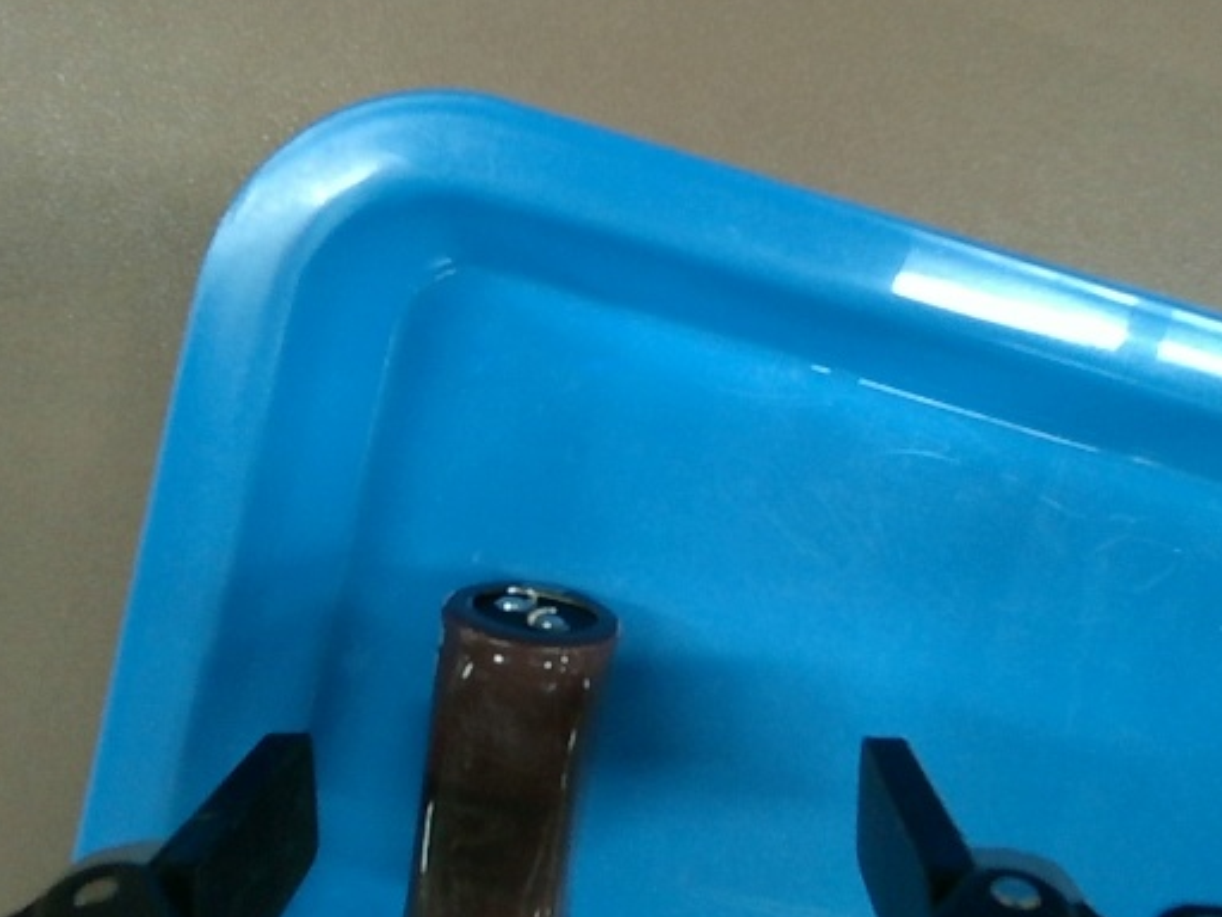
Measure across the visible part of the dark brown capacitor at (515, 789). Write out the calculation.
Physical size ≈ 2.4 cm
Opposite edges: (424, 778), (573, 797)
Size in the image = √((573 − 424)² + (797 − 778)²) = 150 px
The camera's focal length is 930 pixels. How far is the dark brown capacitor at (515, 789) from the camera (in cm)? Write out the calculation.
Distance from the camera = focal length × physical size ÷ size in the image = 930 × 2.4 ÷ 150 = 14.9 cm
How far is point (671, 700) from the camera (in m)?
0.173
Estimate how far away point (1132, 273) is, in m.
0.166
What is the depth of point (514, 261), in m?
0.153
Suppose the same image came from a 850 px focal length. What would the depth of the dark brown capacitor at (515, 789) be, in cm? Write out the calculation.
Distance from the camera = focal length × physical size ÷ size in the image = 850 × 2.4 ÷ 150 = 13.6 cm
